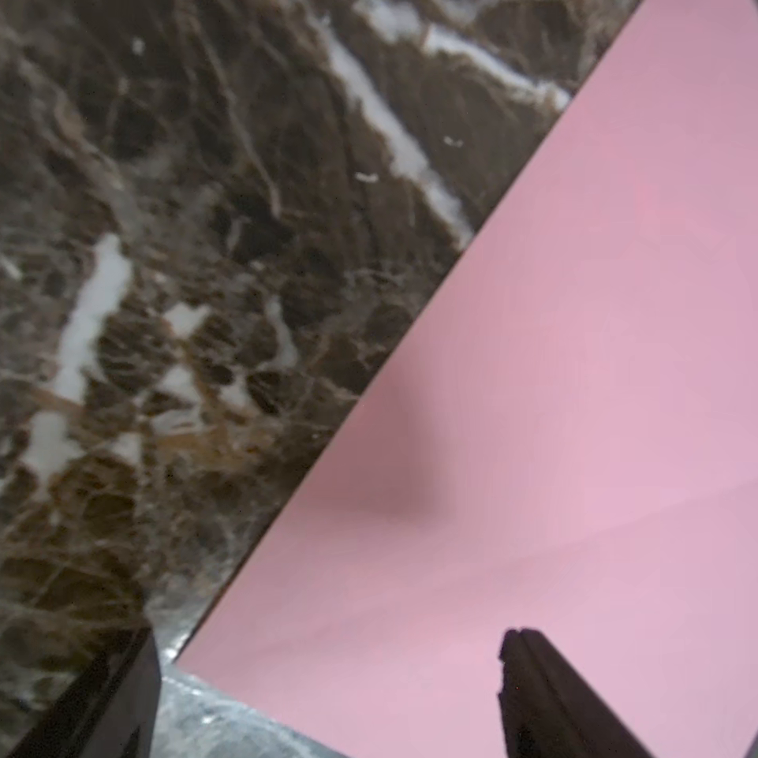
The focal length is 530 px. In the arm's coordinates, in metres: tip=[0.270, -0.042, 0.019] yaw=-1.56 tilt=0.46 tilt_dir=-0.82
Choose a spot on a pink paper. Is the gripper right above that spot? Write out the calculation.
Pink paper: pixel (624, 442)
Where the gripper would land: (301, 605)
Offset right in the image ≈ 0.087 m
Offset up in the image ≈ 0.023 m
Image right, in the arm's axes = (cos(yaw), sin(yaw)) = (cos(-1.56), sin(-1.56)) = (0.011, -1.000)
Image up, in the arm's axes = (-sin(yaw), cos(yaw)) = (1.000, 0.011)
Move = offset right * image right + offset up * image up = 0.087 * (0.011, -1.000) + 0.023 * (1.000, 0.011) = (0.024, -0.087) m
New position = tip + move = (0.270, -0.042) + (0.024, -0.087) = (0.294, -0.129) m
Distance to move = sqrt(0.024^2 + (-0.087)^2) = 0.090 m
Lined up (within 0.02 m)? 0.090 >= 0.02, so no
